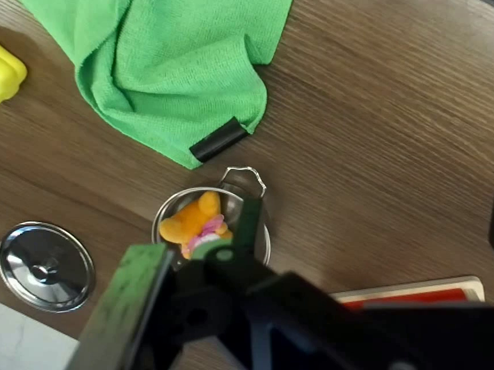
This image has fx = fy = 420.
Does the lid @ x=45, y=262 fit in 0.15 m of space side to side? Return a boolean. True
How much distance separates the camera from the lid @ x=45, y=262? 40.9 cm.
